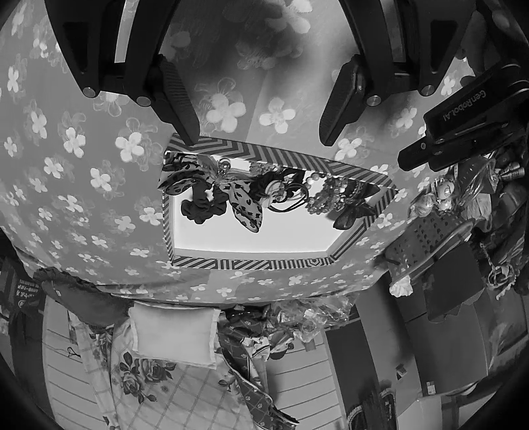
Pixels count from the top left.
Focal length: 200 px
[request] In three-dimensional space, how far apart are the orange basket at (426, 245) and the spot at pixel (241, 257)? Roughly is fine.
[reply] Approximately 19 in.
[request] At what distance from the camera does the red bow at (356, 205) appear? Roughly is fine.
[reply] Its depth is about 12 in.
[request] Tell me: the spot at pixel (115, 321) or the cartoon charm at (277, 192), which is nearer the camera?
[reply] Looks like the cartoon charm at (277, 192).
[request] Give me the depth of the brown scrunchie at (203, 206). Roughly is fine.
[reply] 9 in or so.
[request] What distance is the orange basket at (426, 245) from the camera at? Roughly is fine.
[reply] That's 16 in.
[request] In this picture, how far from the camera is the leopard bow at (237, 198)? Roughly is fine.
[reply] It's 9 in away.
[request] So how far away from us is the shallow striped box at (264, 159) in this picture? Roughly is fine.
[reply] That's 8 in.
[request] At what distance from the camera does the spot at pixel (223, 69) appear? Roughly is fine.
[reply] Estimated at 6 in.
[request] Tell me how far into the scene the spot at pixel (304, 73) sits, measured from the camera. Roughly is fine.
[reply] The spot at pixel (304, 73) sits about 7 in away.
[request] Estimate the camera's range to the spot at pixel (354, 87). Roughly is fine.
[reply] Roughly 3 in.
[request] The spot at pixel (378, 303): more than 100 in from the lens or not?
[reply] no
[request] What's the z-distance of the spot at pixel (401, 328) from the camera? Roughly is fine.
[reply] 45 in.
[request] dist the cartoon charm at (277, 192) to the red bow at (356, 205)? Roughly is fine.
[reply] They're about 6 in apart.
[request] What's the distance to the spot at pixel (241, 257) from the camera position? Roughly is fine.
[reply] That's 14 in.
